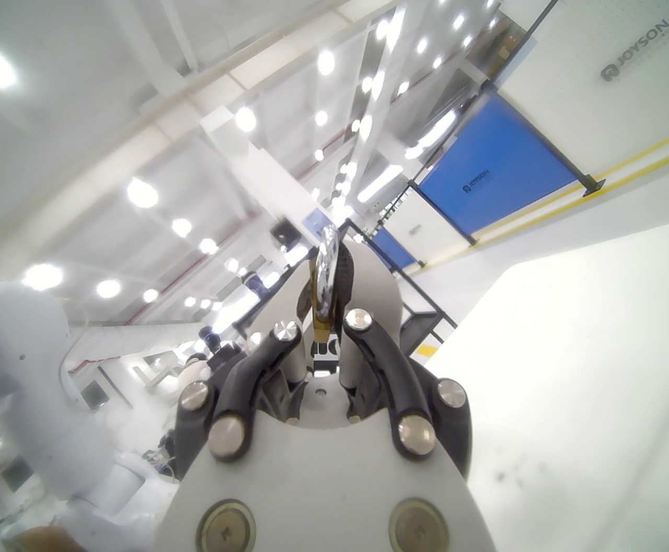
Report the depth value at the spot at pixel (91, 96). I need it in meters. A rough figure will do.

2.4 m.

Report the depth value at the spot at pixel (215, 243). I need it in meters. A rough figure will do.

5.5 m.

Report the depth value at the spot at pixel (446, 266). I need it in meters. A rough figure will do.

3.2 m.

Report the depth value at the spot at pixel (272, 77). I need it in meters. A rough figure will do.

3.2 m.

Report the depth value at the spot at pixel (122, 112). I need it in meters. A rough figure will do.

2.8 m.

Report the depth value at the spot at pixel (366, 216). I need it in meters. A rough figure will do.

6.8 m.

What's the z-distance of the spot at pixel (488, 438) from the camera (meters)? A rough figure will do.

0.3 m.

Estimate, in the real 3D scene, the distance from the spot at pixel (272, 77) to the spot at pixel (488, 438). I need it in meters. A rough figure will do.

4.1 m.

